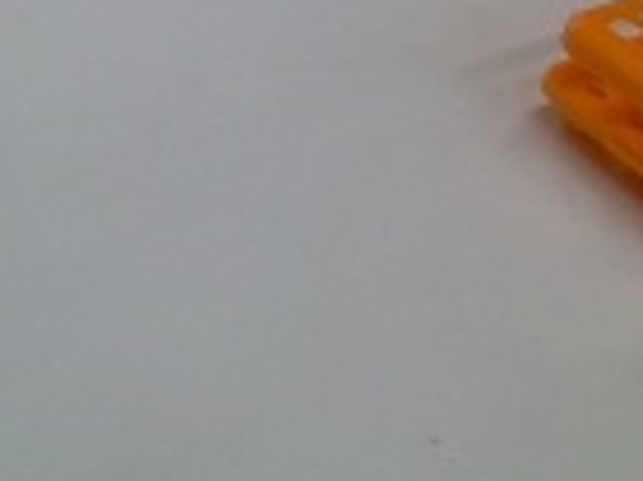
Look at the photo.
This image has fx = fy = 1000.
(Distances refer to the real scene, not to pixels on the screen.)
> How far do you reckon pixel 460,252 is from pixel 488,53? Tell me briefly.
approx 0.131 m
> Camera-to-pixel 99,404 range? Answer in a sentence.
It's roughly 0.256 m from the lens.
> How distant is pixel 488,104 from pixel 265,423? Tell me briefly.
0.188 m
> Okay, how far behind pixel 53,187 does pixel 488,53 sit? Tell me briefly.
0.128 m.
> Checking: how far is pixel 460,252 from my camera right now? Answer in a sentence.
It's about 0.335 m away.
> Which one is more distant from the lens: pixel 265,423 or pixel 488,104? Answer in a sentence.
It's pixel 488,104.
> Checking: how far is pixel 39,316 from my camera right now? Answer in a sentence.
Its depth is about 0.270 m.
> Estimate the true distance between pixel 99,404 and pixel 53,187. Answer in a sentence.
I'd say 0.080 m.
